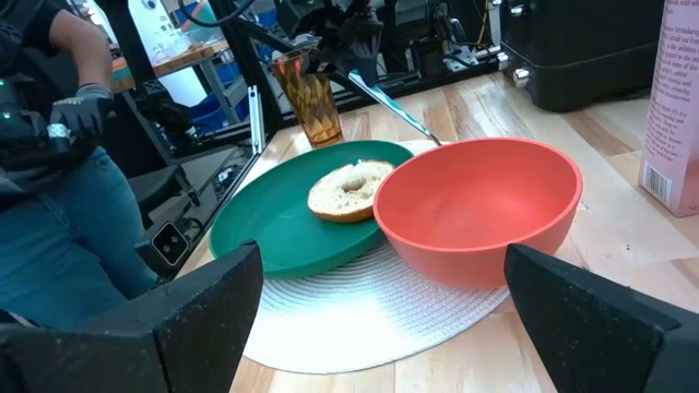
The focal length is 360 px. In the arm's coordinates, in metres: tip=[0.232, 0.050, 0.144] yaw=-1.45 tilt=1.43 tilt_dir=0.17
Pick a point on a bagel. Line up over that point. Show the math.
Bagel: pixel (341, 195)
Where the gripper would land: below the picture
Offset right in the picture ≈ -0.062 m
Offset up in the picture ≈ 0.268 m
Picture right, in the arm's axes = (cos(yaw), sin(yaw)) = (cos(-1.45), sin(-1.45)) = (0.121, -0.993)
Picture up, in the arm's axes = (-sin(yaw), cos(yaw)) = (0.993, 0.121)
Move = offset right * picture right + offset up * picture up = -0.062 * (0.121, -0.993) + 0.268 * (0.993, 0.121) = (0.259, 0.094) m
Goal = tip + move = (0.232, 0.050) + (0.259, 0.094) = (0.491, 0.144) m
Distance to move = sqrt(0.259^2 + 0.094^2) = 0.276 m
Lined up before moving (within 0.02 m)? 0.276 >= 0.02, so no
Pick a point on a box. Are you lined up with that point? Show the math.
Box: pixel (668, 179)
Where the gripper would land: below the picture
Offset right in the picture ≈ 0.207 m
Offset up in the picture ≈ 0.159 m
Picture right, in the arm's axes = (cos(yaw), sin(yaw)) = (cos(-1.45), sin(-1.45)) = (0.121, -0.993)
Picture up, in the arm's axes = (-sin(yaw), cos(yaw)) = (0.993, 0.121)
Move = offset right * picture right + offset up * picture up = 0.207 * (0.121, -0.993) + 0.159 * (0.993, 0.121) = (0.183, -0.186) m
Goal = tip + move = (0.232, 0.050) + (0.183, -0.186) = (0.415, -0.136) m
Distance to move = sqrt(0.183^2 + (-0.186)^2) = 0.261 m
Lined up (within 0.02 m)? 0.261 >= 0.02, so no
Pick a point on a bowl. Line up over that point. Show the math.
Bowl: pixel (482, 195)
Where the gripper would land: below the picture
Offset right in the picture ≈ 0.076 m
Offset up in the picture ≈ 0.204 m
Picture right, in the arm's axes = (cos(yaw), sin(yaw)) = (cos(-1.45), sin(-1.45)) = (0.121, -0.993)
Picture up, in the arm's axes = (-sin(yaw), cos(yaw)) = (0.993, 0.121)
Move = offset right * picture right + offset up * picture up = 0.076 * (0.121, -0.993) + 0.204 * (0.993, 0.121) = (0.212, -0.051) m
Goal = tip + move = (0.232, 0.050) + (0.212, -0.051) = (0.444, -0.001) m
Distance to move = sqrt(0.212^2 + (-0.051)^2) = 0.218 m
Lined up before moving (within 0.02 m)? 0.218 >= 0.02, so no
